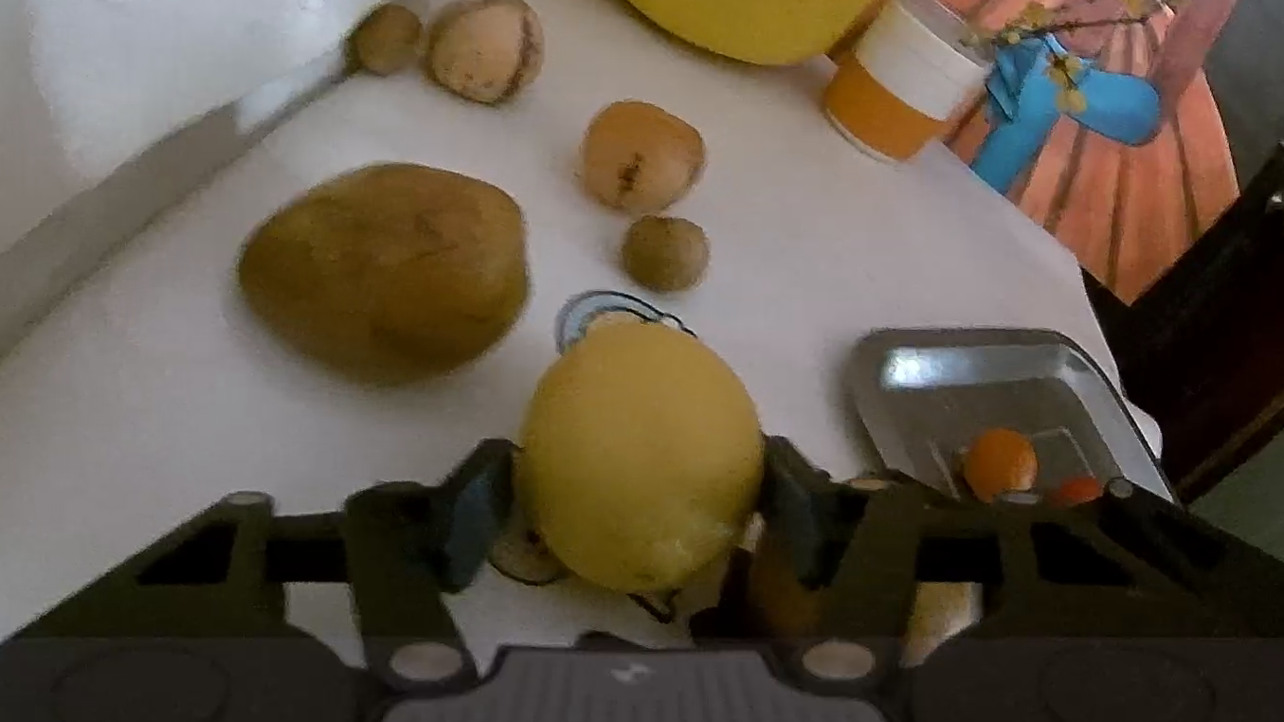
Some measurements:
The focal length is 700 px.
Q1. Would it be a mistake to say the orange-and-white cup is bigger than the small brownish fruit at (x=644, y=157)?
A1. No.

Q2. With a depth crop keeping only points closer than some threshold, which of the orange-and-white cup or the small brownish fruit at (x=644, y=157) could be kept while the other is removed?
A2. The small brownish fruit.

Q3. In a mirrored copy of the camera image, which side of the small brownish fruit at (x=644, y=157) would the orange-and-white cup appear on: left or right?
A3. Left.

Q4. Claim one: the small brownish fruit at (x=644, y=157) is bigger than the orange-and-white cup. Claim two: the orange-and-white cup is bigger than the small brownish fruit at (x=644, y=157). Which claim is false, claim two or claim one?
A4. Claim one.

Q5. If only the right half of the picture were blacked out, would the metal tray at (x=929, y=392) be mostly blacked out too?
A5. Yes.

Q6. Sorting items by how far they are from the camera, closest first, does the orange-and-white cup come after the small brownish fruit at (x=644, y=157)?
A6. Yes.

